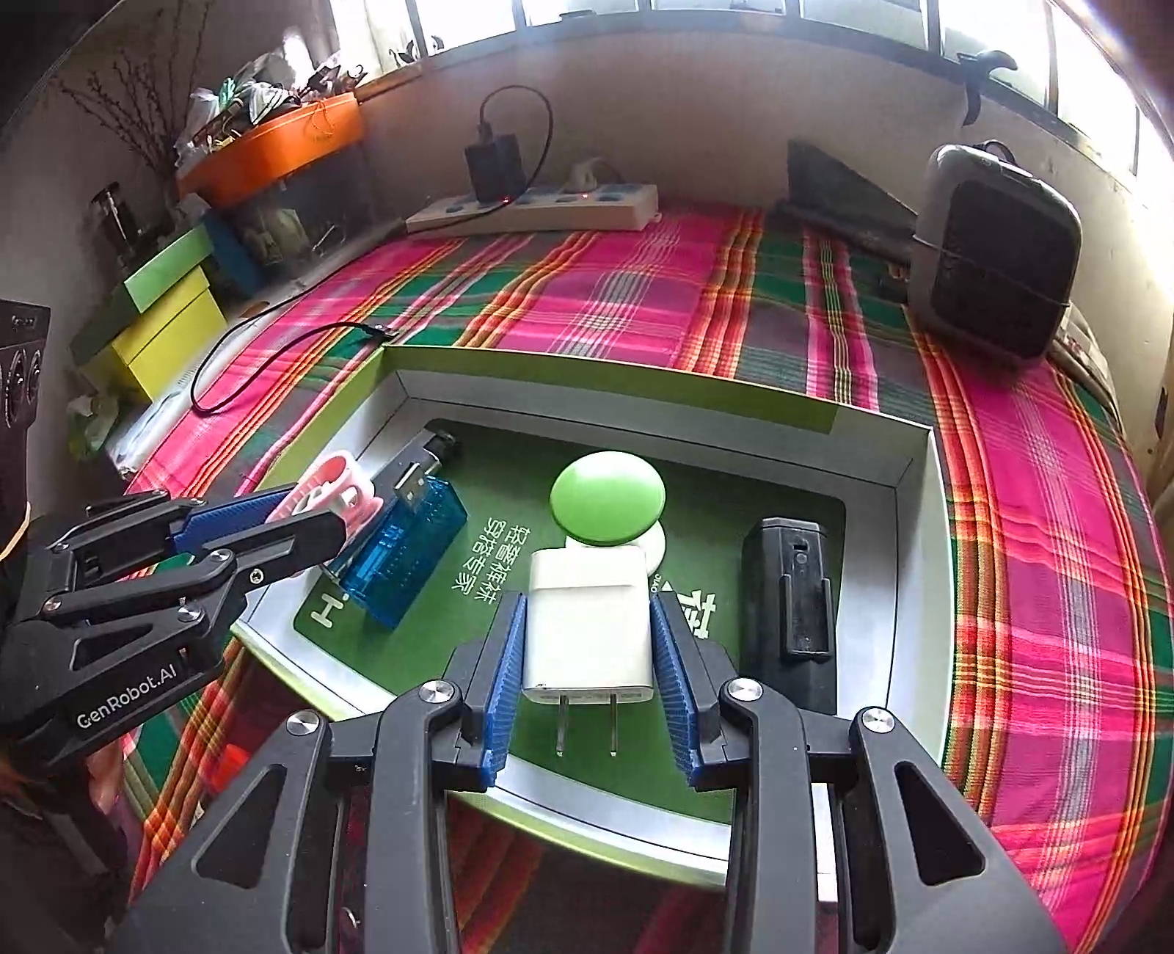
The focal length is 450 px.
(1) What depth does the camera see the white plug adapter at?
A. 395 millimeters B. 209 millimeters C. 745 millimeters D. 111 millimeters
Solution: D.
(2) Width across the green-topped knob, please.
A. 9 millimeters B. 33 millimeters C. 18 millimeters
Solution: B.
